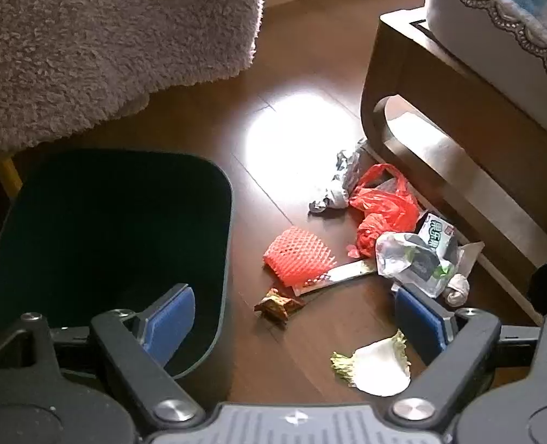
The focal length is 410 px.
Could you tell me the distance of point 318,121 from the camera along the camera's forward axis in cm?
82.2

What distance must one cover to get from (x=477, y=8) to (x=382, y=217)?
0.35 metres

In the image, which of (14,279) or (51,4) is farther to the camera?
(14,279)

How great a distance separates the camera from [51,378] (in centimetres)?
6.6

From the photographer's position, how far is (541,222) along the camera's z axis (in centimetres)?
51.2

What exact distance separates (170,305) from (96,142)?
746mm

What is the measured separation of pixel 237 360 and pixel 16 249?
1.080 feet

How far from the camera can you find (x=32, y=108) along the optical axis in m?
0.24

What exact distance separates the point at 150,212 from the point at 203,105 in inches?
18.69

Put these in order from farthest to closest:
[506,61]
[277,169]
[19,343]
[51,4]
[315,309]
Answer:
[277,169] > [315,309] > [506,61] > [51,4] > [19,343]

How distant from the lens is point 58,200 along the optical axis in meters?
0.39

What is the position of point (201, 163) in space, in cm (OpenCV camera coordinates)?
(-6.6, -5.3, 36.9)

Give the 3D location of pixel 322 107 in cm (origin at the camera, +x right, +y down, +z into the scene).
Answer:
(10.4, -24.4, 84.7)

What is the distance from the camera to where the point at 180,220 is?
1.383 feet

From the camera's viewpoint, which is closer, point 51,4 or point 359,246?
point 51,4

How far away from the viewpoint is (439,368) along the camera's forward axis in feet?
0.24

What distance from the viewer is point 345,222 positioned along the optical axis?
0.68 meters

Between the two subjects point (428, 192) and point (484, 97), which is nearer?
point (484, 97)

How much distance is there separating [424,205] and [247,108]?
16.14 inches

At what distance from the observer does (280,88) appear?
2.869 feet

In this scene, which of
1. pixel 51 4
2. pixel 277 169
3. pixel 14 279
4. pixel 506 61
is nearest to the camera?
pixel 51 4

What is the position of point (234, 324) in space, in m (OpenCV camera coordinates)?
(-0.056, 0.148, 0.576)

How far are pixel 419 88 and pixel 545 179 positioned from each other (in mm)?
244
